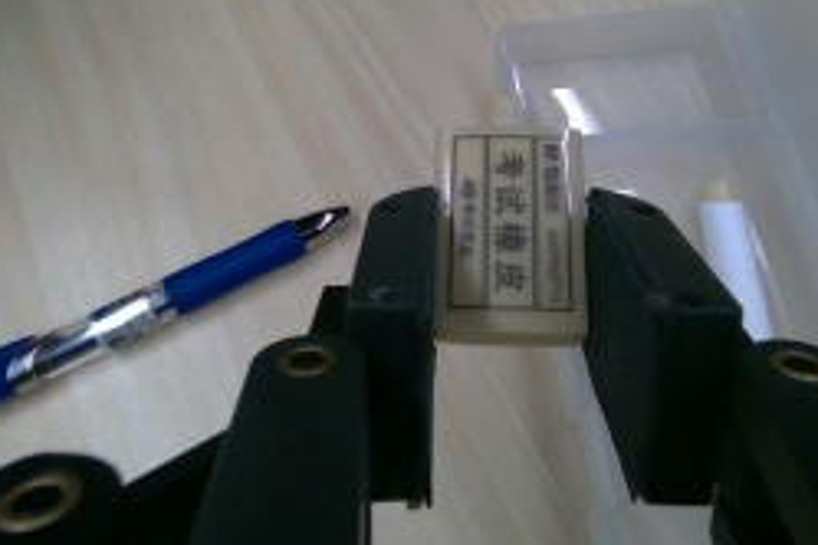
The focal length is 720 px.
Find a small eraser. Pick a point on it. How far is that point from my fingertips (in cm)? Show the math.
Where the fingertips would meet: at (495, 235), depth ≈ 11.2 cm
Small eraser: at (510, 280), depth ≈ 8.8 cm
Forward = object depth - fingertip depth = 8.8 - 11.2 = -2.4 cm
Right of the fingertips ≈ 0.0 cm
Down from the fingertips ≈ 0.4 cm
Straight-line distance = sqrt(forward^2 + right^2 + down^2) = sqrt((-2.4)^2 + 0.0^2 + 0.4^2) = 2.4 cm
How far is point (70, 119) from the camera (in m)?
0.228
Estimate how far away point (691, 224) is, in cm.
21.2
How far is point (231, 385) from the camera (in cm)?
19.1
